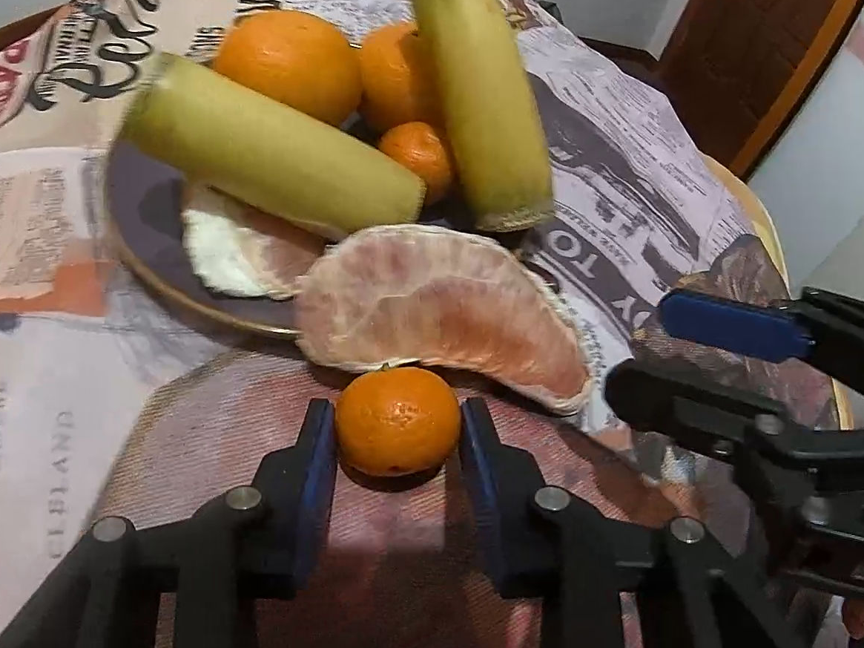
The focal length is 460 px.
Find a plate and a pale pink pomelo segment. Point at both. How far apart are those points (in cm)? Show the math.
Plate: at (145, 191), depth ≈ 15.8 cm
Pale pink pomelo segment: at (405, 292), depth ≈ 13.0 cm
Gap in the image plane ≈ 11.0 cm
Depth gap = 15.8 - 13.0 = 2.8 cm
Straight-line distance = sqrt(gap in the image plane^2 + depth gap^2) = sqrt(11.0^2 + 2.8^2) = 11.4 cm
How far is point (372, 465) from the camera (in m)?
0.11
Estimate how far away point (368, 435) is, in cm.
10.5
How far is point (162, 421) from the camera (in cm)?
12.4
